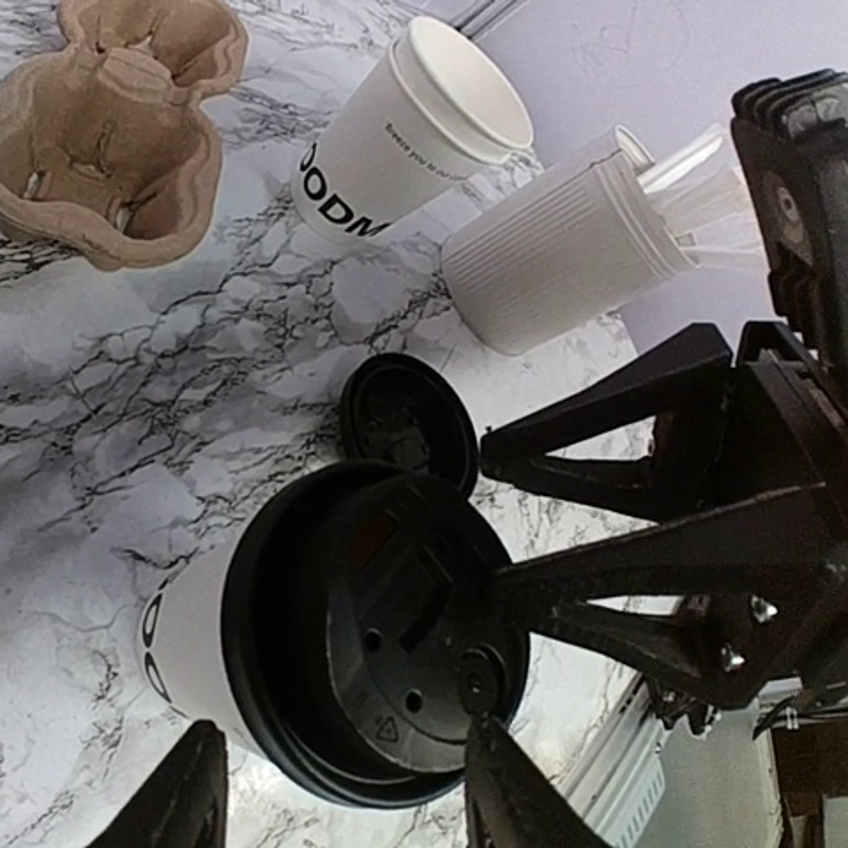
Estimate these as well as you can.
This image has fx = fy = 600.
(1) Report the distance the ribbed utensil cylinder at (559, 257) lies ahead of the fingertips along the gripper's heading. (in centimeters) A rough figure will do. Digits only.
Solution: 29
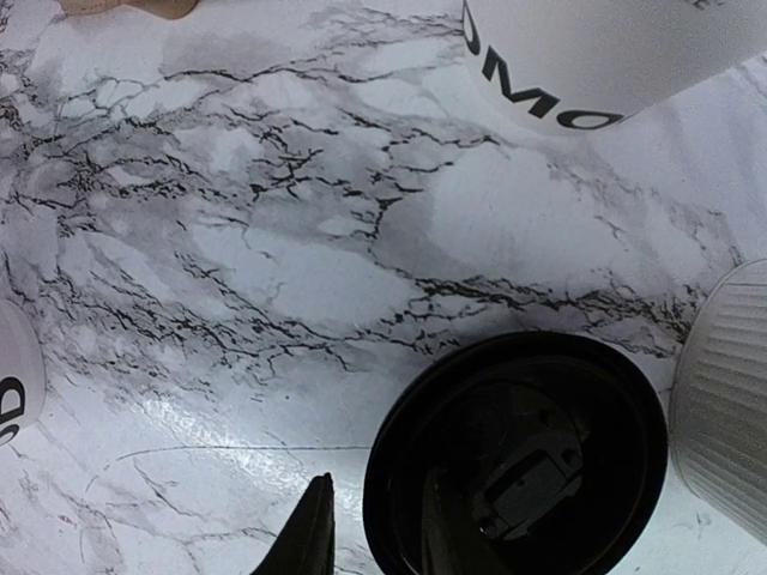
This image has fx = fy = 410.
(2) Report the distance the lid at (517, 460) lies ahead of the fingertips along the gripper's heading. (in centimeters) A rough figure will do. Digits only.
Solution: 1
